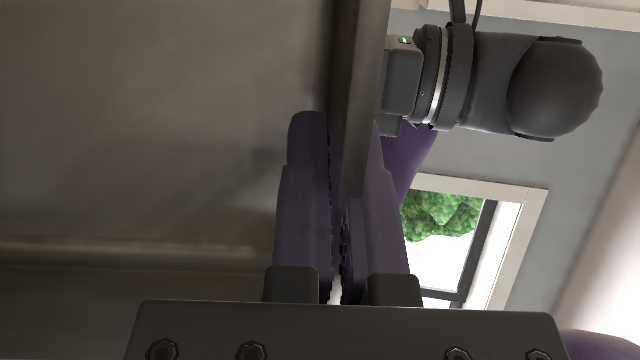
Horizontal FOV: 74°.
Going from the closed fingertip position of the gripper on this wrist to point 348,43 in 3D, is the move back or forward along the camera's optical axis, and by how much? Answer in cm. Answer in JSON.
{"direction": "back", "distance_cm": 3.9}

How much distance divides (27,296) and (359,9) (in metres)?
0.149

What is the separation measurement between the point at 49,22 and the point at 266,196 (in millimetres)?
85

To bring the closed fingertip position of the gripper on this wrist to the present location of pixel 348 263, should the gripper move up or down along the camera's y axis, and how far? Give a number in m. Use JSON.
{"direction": "down", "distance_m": 0.032}

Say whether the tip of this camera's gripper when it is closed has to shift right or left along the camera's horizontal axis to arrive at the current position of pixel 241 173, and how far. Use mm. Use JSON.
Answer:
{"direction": "left", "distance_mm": 31}

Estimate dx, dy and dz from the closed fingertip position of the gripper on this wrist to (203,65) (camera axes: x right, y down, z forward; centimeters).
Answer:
(-3.9, -2.1, 0.2)

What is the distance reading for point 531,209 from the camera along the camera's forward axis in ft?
6.765

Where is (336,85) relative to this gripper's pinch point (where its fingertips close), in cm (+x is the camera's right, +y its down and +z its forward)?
(0.1, -1.1, -1.5)

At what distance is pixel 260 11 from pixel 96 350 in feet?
0.378

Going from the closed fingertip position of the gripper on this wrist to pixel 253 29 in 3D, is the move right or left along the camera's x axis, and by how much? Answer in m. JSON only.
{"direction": "left", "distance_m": 0.023}

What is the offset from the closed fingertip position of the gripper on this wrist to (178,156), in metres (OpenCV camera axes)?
(-0.052, 0.006, 0.019)

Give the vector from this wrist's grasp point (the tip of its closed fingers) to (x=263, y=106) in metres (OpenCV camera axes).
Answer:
(-0.022, -0.010, 0.010)

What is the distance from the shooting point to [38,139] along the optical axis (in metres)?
0.144

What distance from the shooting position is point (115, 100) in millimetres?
137

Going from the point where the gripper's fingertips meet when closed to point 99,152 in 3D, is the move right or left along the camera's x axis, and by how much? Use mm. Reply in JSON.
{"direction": "left", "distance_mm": 79}

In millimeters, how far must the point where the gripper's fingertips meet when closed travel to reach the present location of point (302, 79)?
20

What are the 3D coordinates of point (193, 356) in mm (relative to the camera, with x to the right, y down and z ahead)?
(-19, 26, 63)

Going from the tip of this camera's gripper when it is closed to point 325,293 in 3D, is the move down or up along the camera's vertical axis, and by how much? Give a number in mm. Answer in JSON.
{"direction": "down", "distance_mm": 38}

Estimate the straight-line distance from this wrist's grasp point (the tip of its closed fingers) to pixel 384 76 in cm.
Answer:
13.9

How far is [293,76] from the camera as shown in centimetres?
13.4
